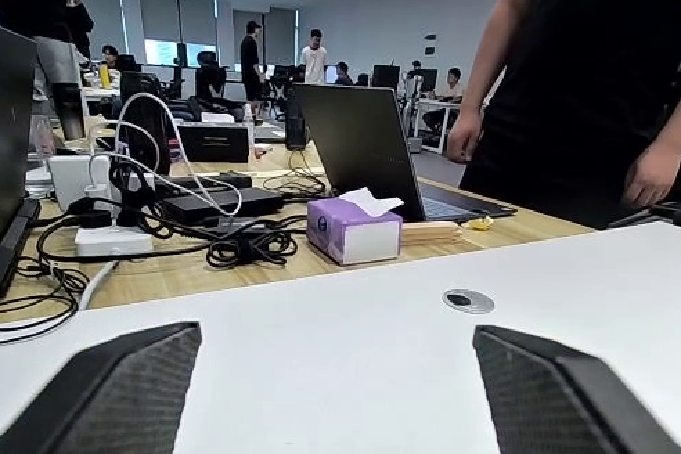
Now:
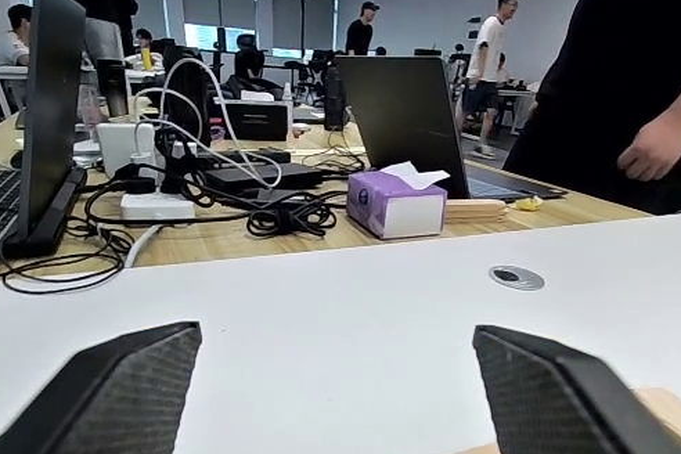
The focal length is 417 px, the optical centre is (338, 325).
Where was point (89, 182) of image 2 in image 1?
[42, 214]
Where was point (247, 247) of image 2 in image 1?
[207, 280]
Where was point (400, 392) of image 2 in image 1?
[358, 429]
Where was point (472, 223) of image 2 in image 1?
[428, 245]
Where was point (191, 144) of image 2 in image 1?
[148, 175]
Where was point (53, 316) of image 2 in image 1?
[2, 367]
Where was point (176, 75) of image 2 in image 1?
[132, 107]
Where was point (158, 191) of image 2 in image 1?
[114, 224]
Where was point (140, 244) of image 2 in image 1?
[95, 282]
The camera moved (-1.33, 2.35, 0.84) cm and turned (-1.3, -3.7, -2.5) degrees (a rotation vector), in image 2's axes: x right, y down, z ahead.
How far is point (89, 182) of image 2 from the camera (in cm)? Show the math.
Match in image 1: (42, 214)
Lens distortion: small
Corrected for the turn = (42, 214) rotated by (1.3, 3.7, 2.5) degrees = (84, 197)
Parallax in y = 197 - 182 = 15 px
Pixels from centre = 197 - 325 = -128 px
Depth = (focal length * move down - pixels from centre * move ahead) / parallax = (417 * 2.35 - (-128) * 0.84) / 15 = (979.95 - (-107.52)) / 15 = 1087.47 / 15 = 72.5 cm
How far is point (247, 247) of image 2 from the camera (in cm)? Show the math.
Match in image 1: (207, 280)
Lens distortion: small
Corrected for the turn = (207, 280) rotated by (1.3, 3.7, 2.5) degrees = (238, 266)
Parallax in y = 266 - 247 = 19 px
Pixels from centre = 266 - 325 = -59 px
Depth = (focal length * move down - pixels from centre * move ahead) / parallax = (417 * 2.35 - (-59) * 0.84) / 19 = (979.95 - (-49.56)) / 19 = 1029.51 / 19 = 54.2 cm
